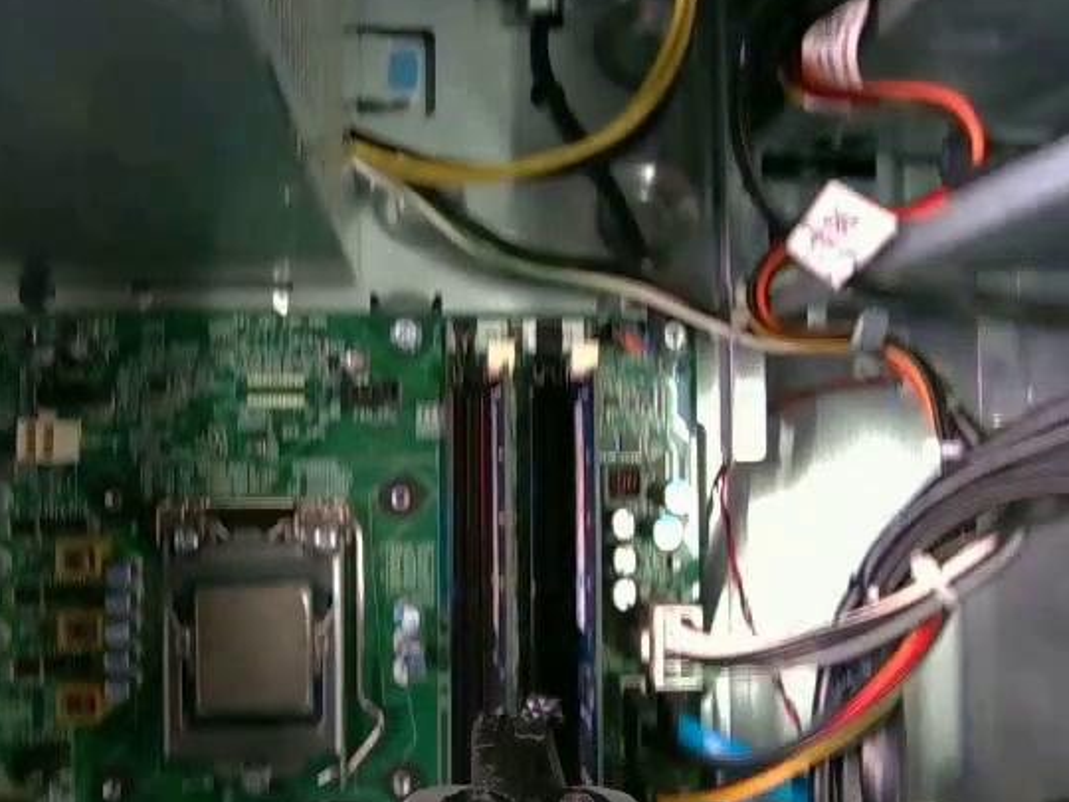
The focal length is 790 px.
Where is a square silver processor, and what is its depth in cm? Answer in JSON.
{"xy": [254, 628], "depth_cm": 20.1}
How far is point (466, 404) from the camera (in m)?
0.208
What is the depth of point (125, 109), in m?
0.108
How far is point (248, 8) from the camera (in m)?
0.086
